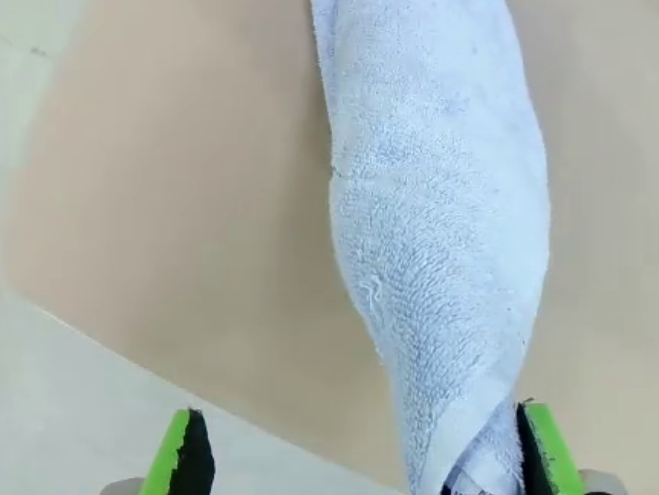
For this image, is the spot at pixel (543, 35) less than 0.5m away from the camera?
Yes.
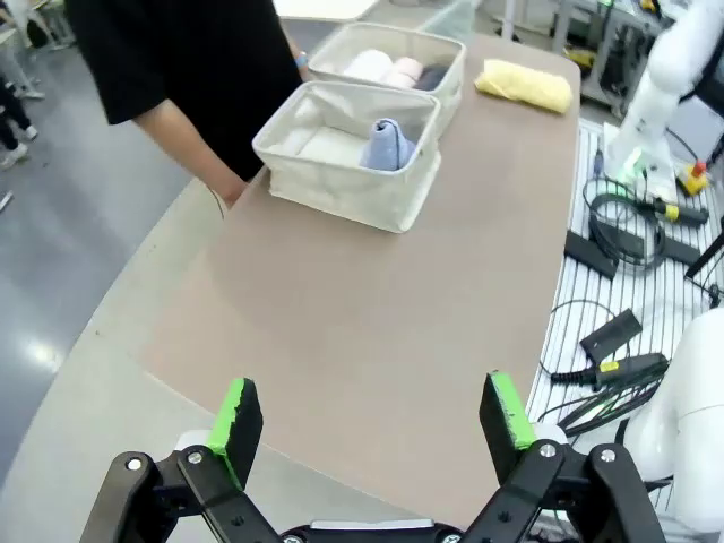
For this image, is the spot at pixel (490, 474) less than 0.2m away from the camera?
No.
